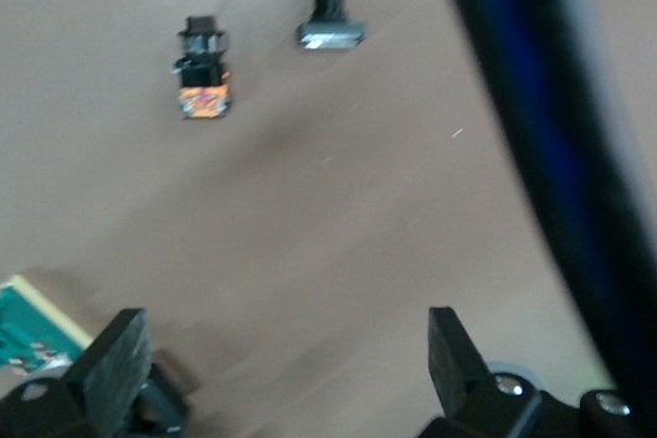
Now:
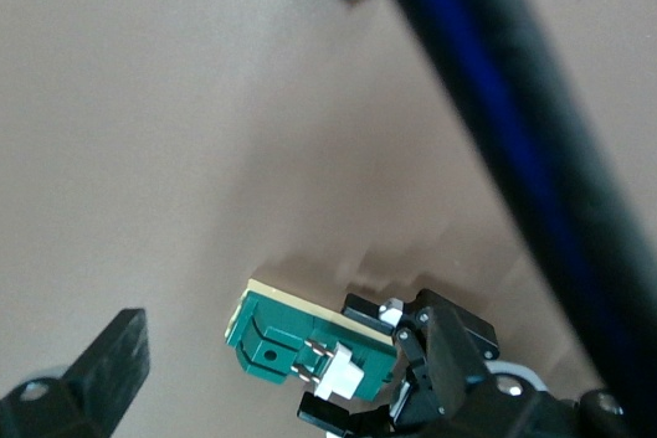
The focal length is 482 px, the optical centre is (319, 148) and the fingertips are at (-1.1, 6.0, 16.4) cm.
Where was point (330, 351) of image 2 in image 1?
[53, 357]
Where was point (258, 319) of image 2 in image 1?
[4, 312]
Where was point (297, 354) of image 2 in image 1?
[22, 351]
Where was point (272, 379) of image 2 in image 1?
out of view
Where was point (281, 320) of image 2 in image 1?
[23, 319]
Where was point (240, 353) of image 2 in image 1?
out of view
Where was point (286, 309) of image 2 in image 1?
[33, 311]
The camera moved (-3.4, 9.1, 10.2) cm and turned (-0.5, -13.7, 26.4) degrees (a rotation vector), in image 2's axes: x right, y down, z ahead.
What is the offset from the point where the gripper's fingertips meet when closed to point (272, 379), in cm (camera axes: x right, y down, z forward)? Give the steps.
Match in image 1: out of view, so can't triangulate
Depth: about 32.5 cm
Right of the camera = (x - centre x) * depth / focal length = (272 - 319) * 32.5 / 482 = -3.2 cm
Down from the camera = (y - centre y) * depth / focal length = (379 - 148) * 32.5 / 482 = 15.6 cm
Offset = (right, down, depth) - fingertips = (-3.2, 15.6, 32.5) - (-1.1, 6.0, 16.4) = (-2.1, 9.6, 16.1) cm
Would closing now pinch that exact spot? no
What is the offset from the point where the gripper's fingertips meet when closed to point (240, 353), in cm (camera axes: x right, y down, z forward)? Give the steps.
Match in image 1: out of view, so can't triangulate
Depth: about 33.4 cm
Right of the camera = (x - centre x) * depth / focal length = (240 - 319) * 33.4 / 482 = -5.5 cm
Down from the camera = (y - centre y) * depth / focal length = (353 - 148) * 33.4 / 482 = 14.2 cm
Offset = (right, down, depth) - fingertips = (-5.5, 14.2, 33.4) - (-1.1, 6.0, 16.4) = (-4.4, 8.2, 17.0) cm
Would closing now pinch that exact spot? no
